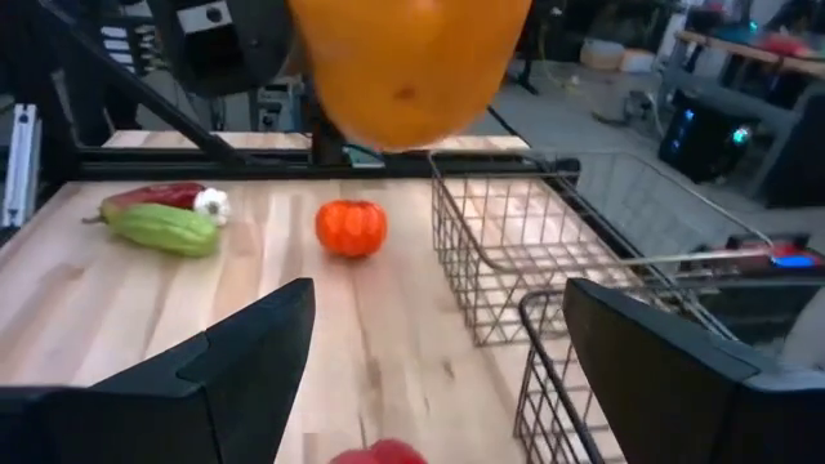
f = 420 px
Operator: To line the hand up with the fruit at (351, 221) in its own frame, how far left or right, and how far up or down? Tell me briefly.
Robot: Shift 7.6 centimetres to the left and 9.8 centimetres down.
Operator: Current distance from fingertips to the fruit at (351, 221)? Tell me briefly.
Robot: 36.0 centimetres from the fingertips.
